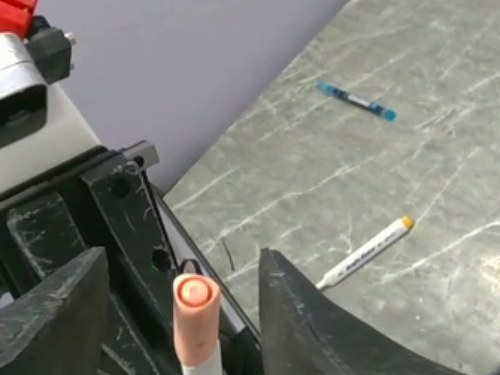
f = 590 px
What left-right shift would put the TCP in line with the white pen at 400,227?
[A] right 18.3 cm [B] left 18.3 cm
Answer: A
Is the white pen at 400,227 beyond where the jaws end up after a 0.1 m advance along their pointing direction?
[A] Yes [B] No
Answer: A
